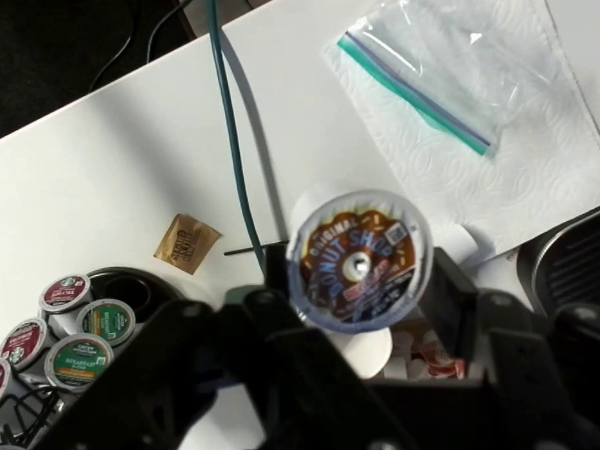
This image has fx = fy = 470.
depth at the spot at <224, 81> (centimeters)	43.7
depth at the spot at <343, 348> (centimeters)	45.8
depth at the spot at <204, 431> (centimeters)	60.2
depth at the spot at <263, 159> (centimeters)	48.5
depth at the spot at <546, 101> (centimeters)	47.1
